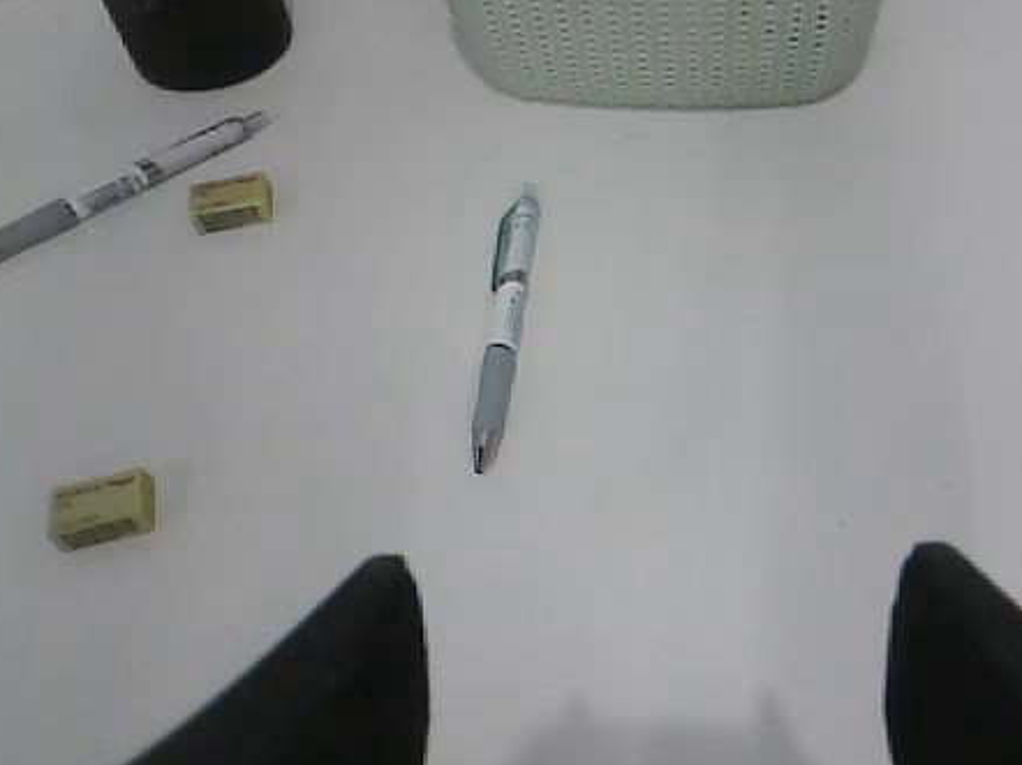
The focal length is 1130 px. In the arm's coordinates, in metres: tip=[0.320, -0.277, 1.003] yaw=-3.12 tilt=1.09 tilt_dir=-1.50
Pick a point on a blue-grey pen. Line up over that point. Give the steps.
Blue-grey pen: pixel (502, 327)
Spot straight below the gripper: below the picture
Error right in the picture ≈ -0.073 m
Error up in the picture ≈ 0.233 m
Picture right, in the arm's axes = (cos(yaw), sin(yaw)) = (cos(-3.12), sin(-3.12)) = (-1.000, -0.022)
Picture up, in the arm's axes = (-sin(yaw), cos(yaw)) = (0.022, -1.000)
Move = error right * picture right + error up * picture up = -0.073 * (-1.000, -0.022) + 0.233 * (0.022, -1.000) = (0.078, -0.231) m
New position = tip + move = (0.320, -0.277) + (0.078, -0.231) = (0.398, -0.508) m
Length of the move = sqrt(0.078^2 + (-0.231)^2) = 0.244 m
Already lined up (within 0.02 m)? 0.244 >= 0.02, so no
